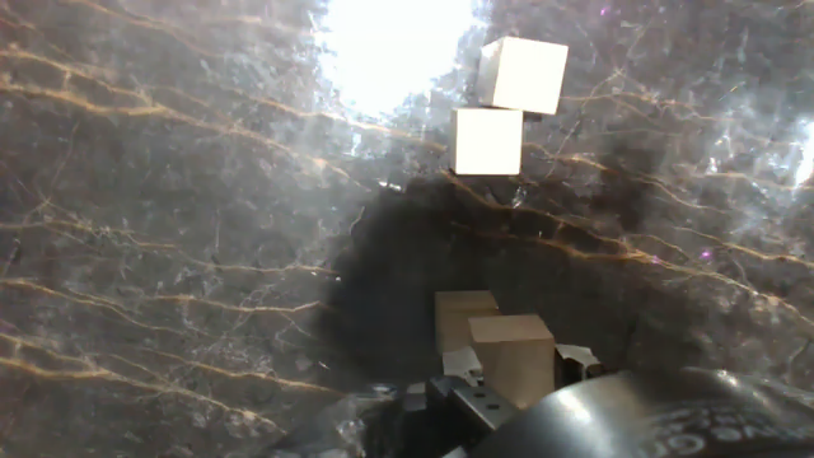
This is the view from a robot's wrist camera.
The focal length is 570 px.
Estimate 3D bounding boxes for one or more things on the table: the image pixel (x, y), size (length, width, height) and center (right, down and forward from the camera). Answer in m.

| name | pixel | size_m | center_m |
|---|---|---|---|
| white cube | [514, 73] | [0.034, 0.029, 0.030] | [0.050, -0.069, 0.264] |

